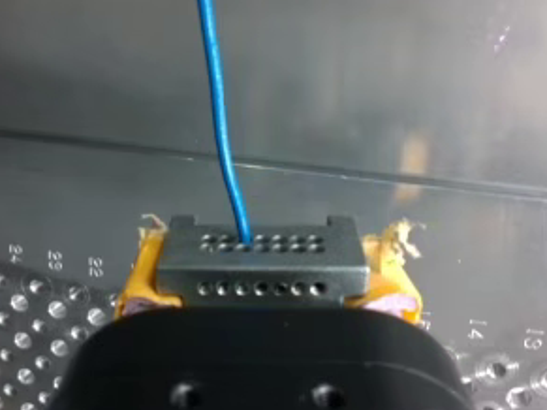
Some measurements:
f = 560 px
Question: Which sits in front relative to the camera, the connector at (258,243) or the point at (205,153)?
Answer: The connector at (258,243) is the nearer one.

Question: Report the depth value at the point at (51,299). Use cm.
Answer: Approximately 25.8 centimetres.

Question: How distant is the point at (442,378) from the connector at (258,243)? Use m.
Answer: 0.052 metres or so.

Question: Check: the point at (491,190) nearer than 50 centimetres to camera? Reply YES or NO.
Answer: YES.

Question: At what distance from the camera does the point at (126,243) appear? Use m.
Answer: Roughly 0.240 metres from the viewpoint.

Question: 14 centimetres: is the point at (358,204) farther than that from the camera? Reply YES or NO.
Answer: YES.

